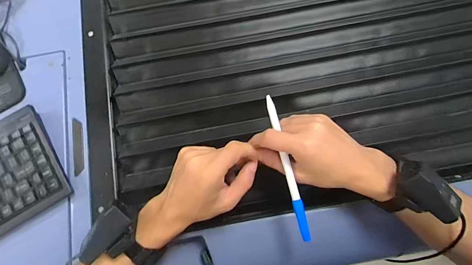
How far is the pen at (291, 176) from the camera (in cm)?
33.4
